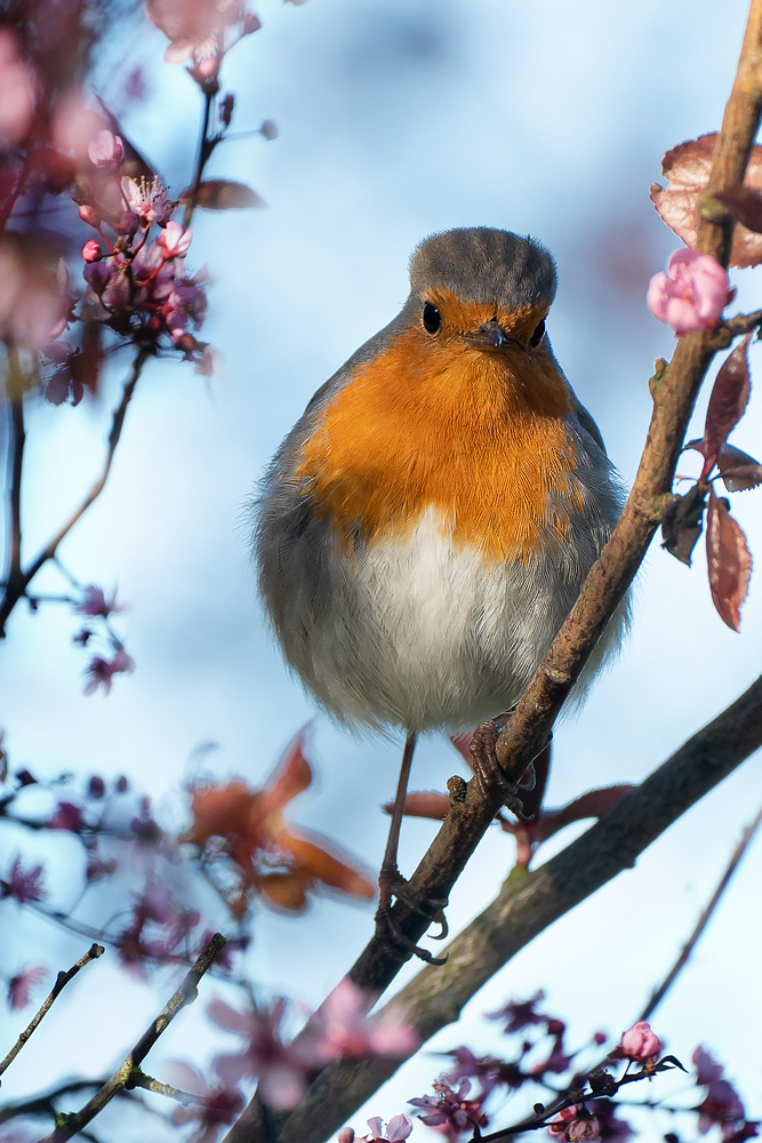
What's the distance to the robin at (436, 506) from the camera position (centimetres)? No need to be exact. About 28 centimetres
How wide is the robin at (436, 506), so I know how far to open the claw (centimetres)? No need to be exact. About 6 centimetres
